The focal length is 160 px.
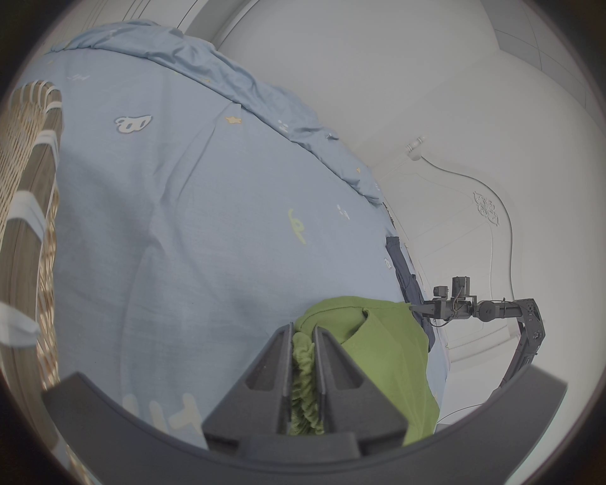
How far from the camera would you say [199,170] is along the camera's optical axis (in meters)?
0.144

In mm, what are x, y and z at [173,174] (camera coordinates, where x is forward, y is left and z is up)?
(120, 119, 63)

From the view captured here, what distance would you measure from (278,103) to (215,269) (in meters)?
0.472

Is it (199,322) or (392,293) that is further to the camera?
(392,293)

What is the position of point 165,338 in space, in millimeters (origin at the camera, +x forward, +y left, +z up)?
(68, 79, -55)

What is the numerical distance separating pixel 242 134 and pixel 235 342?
29.8 centimetres

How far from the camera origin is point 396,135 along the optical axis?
1158mm

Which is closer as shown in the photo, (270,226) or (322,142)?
(270,226)

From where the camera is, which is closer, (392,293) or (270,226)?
(270,226)

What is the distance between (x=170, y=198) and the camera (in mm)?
110

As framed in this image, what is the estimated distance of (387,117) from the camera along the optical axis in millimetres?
1250

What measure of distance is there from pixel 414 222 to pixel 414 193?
209 mm

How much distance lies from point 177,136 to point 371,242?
45.5cm

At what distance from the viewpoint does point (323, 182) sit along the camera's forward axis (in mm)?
391

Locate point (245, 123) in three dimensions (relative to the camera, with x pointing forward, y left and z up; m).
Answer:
(0.270, 0.114, 0.237)

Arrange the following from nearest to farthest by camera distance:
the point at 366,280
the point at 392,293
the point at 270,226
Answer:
the point at 270,226 < the point at 366,280 < the point at 392,293

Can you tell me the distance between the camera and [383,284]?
34.6 centimetres

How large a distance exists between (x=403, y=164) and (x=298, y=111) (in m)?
0.977

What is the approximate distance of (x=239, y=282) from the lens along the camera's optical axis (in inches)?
4.82

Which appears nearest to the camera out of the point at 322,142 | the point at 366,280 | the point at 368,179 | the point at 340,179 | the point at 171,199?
the point at 171,199

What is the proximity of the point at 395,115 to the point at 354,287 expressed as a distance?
185.1 cm

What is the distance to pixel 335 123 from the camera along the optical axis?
1278mm

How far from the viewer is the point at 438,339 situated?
1.857ft
